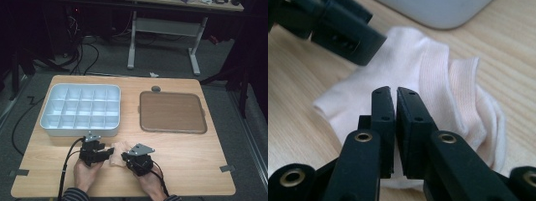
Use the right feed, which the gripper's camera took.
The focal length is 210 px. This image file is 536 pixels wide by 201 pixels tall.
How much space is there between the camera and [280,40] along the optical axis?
0.571 ft

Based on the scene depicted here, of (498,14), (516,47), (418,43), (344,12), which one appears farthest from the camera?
(498,14)

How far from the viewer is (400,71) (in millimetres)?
126

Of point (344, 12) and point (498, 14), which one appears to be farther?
point (498, 14)

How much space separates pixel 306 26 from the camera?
0.315 ft

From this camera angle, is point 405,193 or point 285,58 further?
point 285,58

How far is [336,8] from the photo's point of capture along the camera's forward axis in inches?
4.03

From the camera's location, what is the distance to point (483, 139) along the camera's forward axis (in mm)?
110

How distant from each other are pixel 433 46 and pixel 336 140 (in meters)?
0.085

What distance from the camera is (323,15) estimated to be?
102 millimetres

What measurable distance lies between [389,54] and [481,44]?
0.091 metres

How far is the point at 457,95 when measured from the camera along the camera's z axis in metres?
0.124

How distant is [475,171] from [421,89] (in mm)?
63

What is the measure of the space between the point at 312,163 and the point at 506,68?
15.4 centimetres

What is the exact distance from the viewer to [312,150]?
0.124m

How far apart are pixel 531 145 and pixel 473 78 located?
2.14 inches

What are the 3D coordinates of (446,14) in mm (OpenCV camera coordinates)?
(35, -69, 171)

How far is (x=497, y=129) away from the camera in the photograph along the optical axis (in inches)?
4.60

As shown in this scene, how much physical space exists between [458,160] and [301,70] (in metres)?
0.141

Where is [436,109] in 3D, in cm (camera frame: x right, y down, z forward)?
(1.7, 0.5, 10.8)

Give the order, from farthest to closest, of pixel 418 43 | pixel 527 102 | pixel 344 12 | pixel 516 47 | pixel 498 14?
pixel 498 14
pixel 516 47
pixel 527 102
pixel 418 43
pixel 344 12

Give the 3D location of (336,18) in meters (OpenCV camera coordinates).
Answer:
(-0.034, -0.043, 0.105)

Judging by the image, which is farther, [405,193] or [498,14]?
[498,14]
